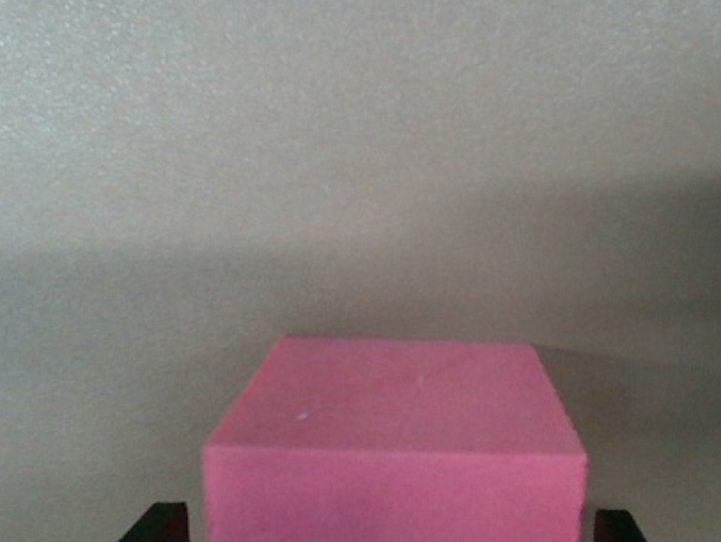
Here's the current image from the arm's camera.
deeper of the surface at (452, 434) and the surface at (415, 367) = the surface at (415, 367)
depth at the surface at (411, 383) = 5.2 in
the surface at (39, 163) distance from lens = 6.4 in
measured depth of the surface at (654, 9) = 5.6 in
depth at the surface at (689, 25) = 5.6 in
